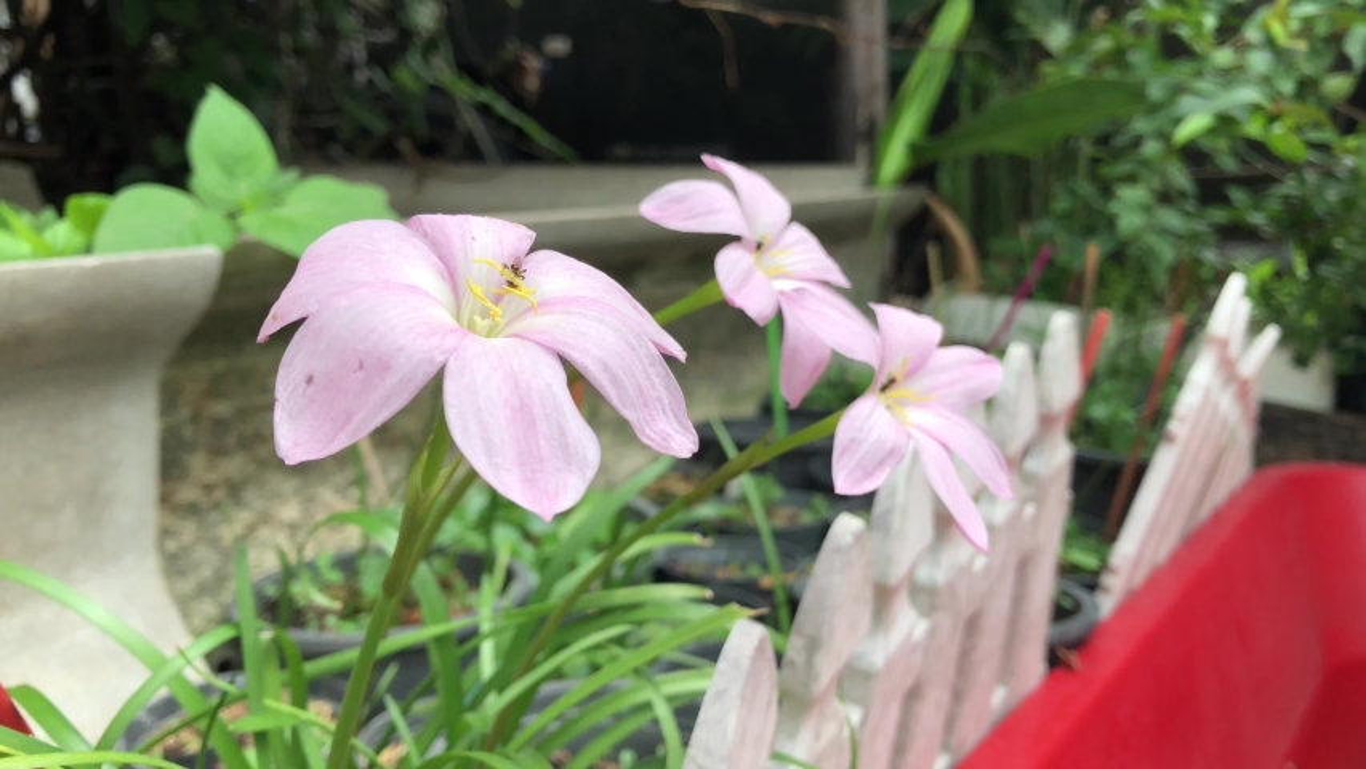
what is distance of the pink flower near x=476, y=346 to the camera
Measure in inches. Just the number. 9.6
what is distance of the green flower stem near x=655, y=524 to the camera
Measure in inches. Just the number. 13.1
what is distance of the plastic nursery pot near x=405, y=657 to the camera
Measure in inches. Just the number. 19.2
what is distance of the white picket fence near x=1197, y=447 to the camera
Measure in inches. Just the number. 23.9
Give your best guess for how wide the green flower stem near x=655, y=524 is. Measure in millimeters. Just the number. 3
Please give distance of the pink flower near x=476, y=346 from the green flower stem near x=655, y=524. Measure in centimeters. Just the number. 10.4
